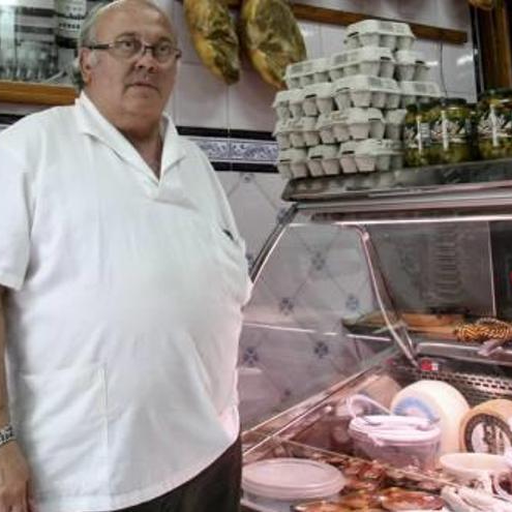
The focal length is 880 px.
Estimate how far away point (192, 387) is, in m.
1.47
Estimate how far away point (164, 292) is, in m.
1.44
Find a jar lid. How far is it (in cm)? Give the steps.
Location: (292, 479)
Edges: (243, 477), (345, 482)
Span in pixels = √((345 − 243)² + (482 − 477)²) = 102 px
True span ≈ 19.5 cm
Distance from the camera = focal length × true span / span in pixels = 880 × 19.5 / 102 = 168.2 cm
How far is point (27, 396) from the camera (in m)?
1.43
